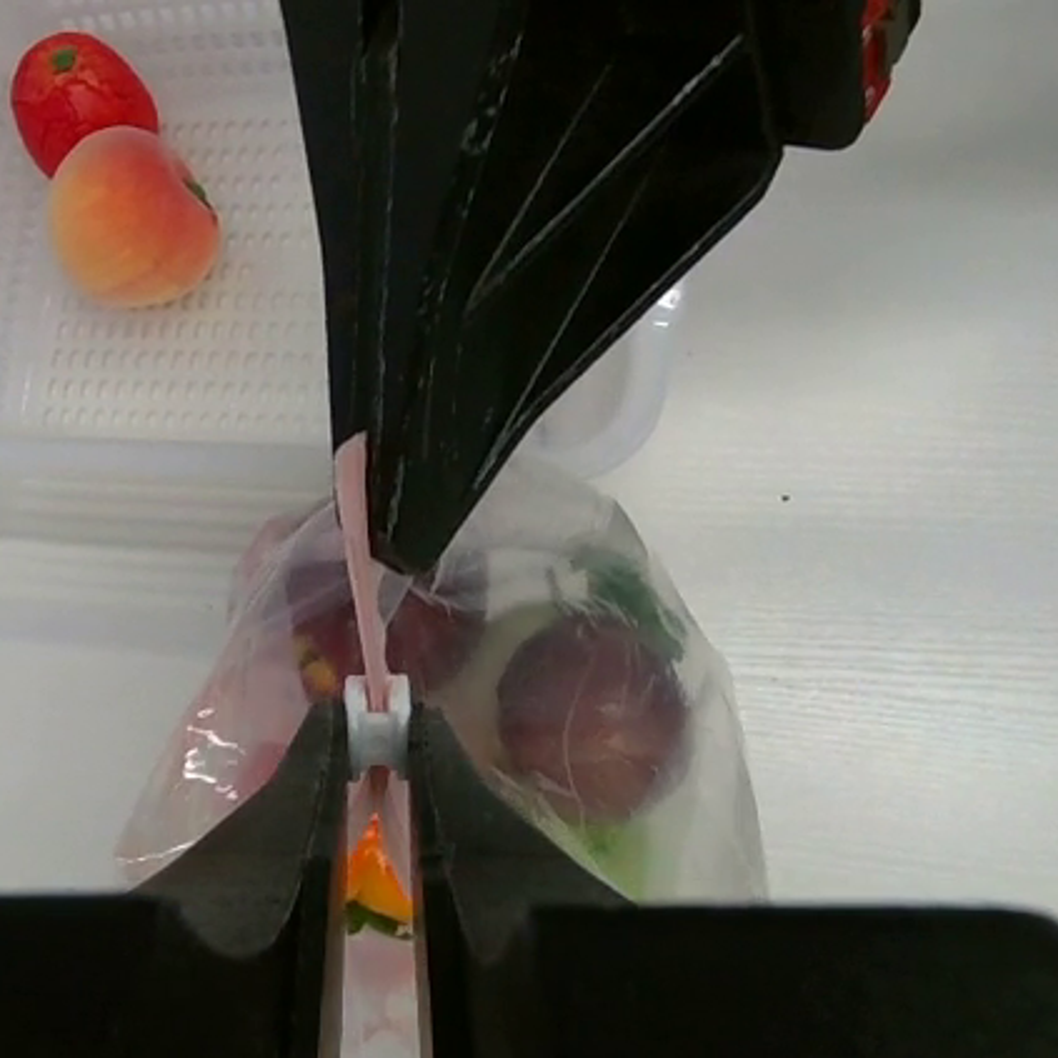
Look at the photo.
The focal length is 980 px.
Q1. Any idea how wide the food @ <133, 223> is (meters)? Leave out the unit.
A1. 0.069

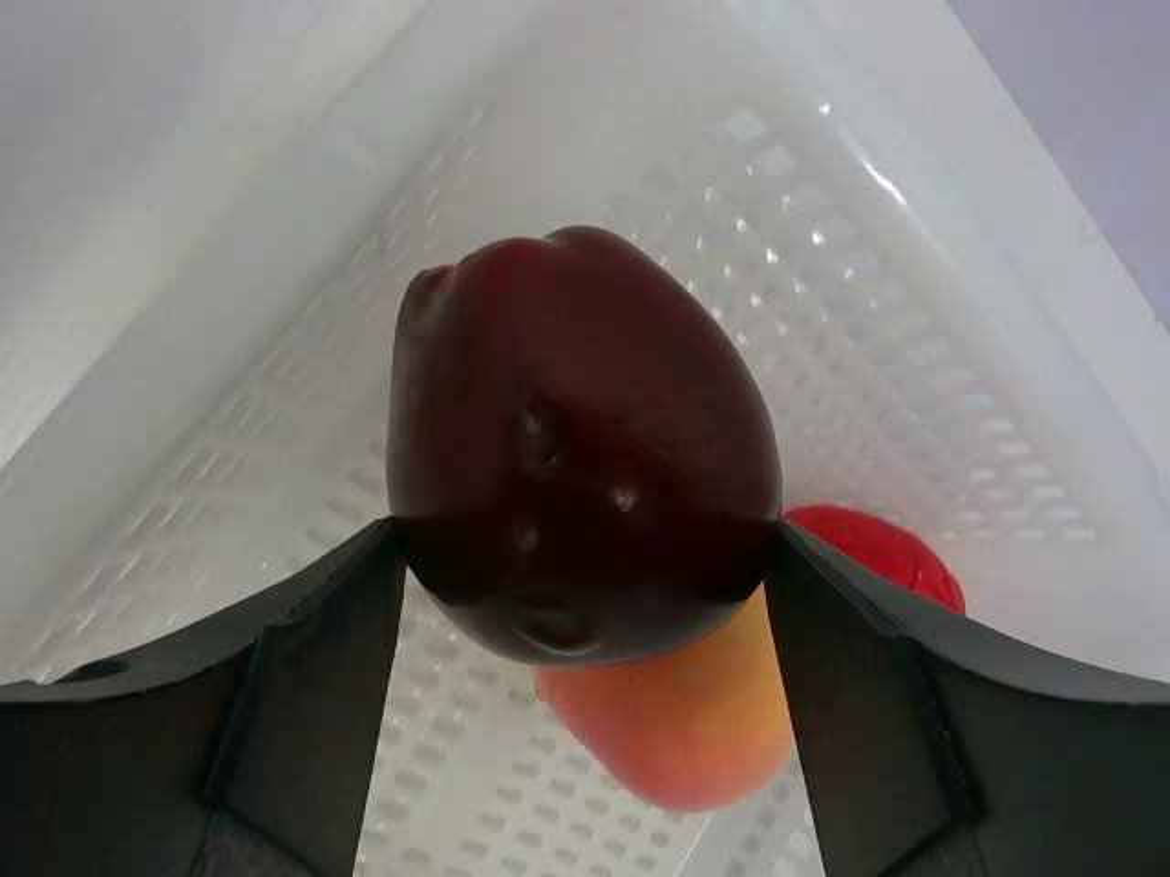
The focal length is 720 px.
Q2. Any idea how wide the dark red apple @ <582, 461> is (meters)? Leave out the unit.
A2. 0.068

